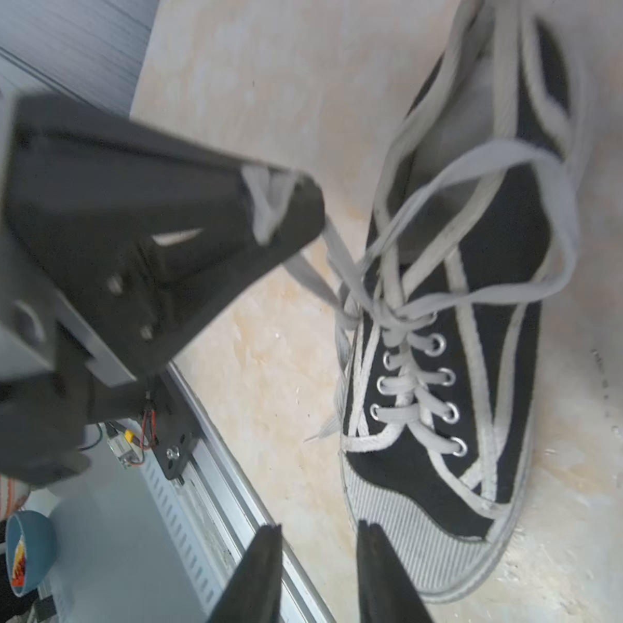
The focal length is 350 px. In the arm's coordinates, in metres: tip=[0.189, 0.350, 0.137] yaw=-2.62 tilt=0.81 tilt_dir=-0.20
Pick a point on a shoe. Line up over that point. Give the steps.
Shoe: pixel (470, 249)
Going straight down, the gripper lands at: (415, 468)
Gap right in the image ≈ 0.026 m
Gap up in the image ≈ 0.079 m
Image right, in the arm's axes = (cos(yaw), sin(yaw)) = (cos(-2.62), sin(-2.62)) = (-0.867, -0.498)
Image up, in the arm's axes = (-sin(yaw), cos(yaw)) = (0.498, -0.867)
Move = gap right × image right + gap up × image up = 0.026 × (-0.867, -0.498) + 0.079 × (0.498, -0.867) = (0.017, -0.081) m
Target = tip + move = (0.189, 0.350) + (0.017, -0.081) = (0.206, 0.269) m
Distance to move = √(0.017² + (-0.081)²) = 0.083 m
Lined up to begin with (within 0.02 m)? 0.083 ≥ 0.02, so no
